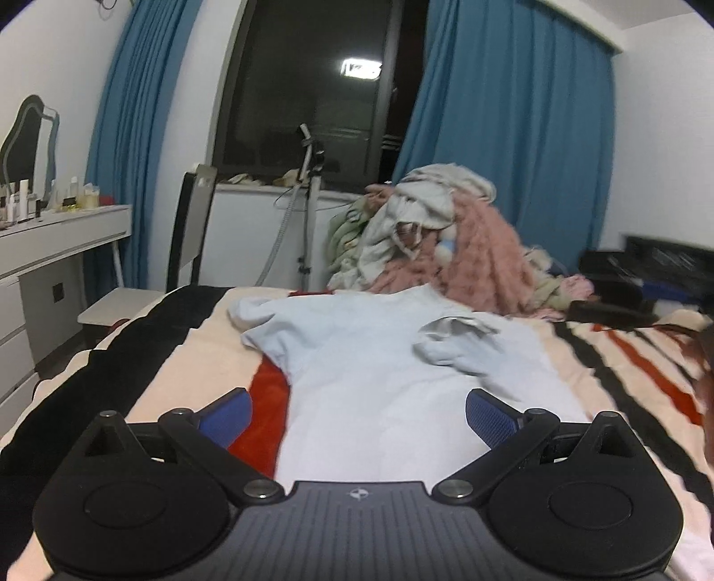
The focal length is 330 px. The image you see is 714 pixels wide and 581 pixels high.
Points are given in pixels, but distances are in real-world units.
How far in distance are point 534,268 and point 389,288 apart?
73.7cm

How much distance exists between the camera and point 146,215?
1.498m

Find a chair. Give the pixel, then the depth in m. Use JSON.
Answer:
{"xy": [188, 242], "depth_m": 0.993}

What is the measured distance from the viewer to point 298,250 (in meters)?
1.527

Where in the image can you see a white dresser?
(54, 250)

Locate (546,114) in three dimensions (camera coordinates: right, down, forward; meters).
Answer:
(1.126, -1.174, 1.475)

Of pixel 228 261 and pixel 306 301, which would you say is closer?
pixel 306 301

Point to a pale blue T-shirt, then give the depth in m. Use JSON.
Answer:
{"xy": [379, 367], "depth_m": 0.434}

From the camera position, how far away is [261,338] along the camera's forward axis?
1.366ft

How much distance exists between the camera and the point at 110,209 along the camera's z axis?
1.169m

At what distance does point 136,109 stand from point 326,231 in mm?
1313

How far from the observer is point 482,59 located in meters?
1.344

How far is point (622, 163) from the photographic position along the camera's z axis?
1456 millimetres

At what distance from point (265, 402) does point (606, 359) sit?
2.336 feet

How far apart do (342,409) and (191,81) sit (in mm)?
1936

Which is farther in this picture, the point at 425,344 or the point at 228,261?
the point at 228,261

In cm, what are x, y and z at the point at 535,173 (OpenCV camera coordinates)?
(102.8, -79.8, 159.7)

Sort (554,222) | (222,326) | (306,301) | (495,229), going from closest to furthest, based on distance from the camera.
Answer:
(222,326) → (306,301) → (495,229) → (554,222)

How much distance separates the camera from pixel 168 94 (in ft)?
4.285

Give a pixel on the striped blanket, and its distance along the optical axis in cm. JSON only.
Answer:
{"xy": [625, 358], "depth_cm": 60.7}

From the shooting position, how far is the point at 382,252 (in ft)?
4.170
